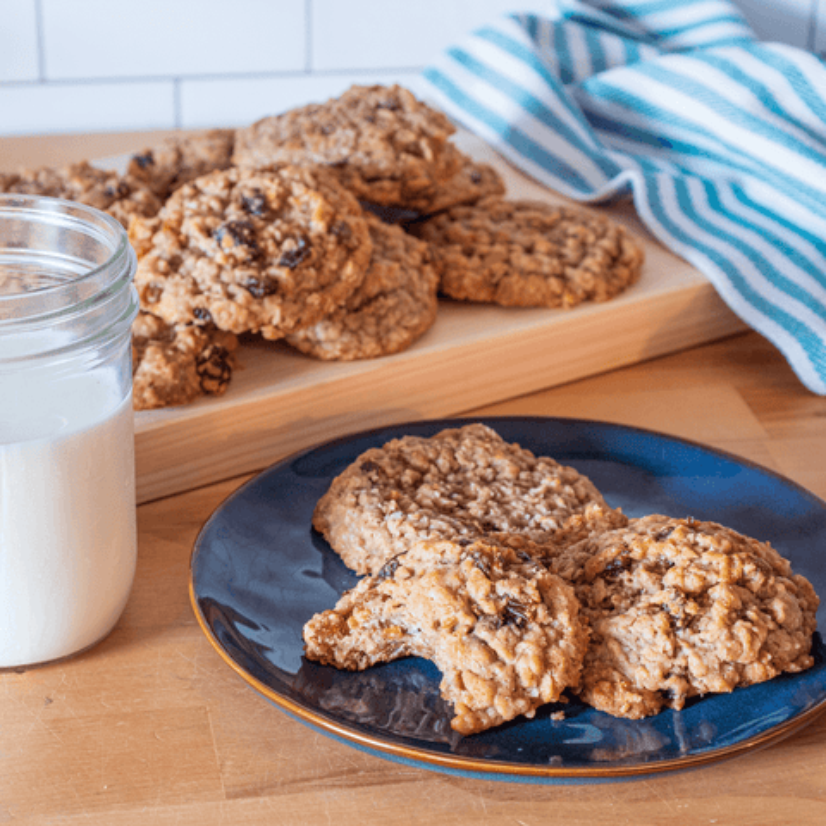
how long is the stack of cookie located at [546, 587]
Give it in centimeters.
13.5

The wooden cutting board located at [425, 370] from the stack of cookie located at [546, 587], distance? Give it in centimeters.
16.6

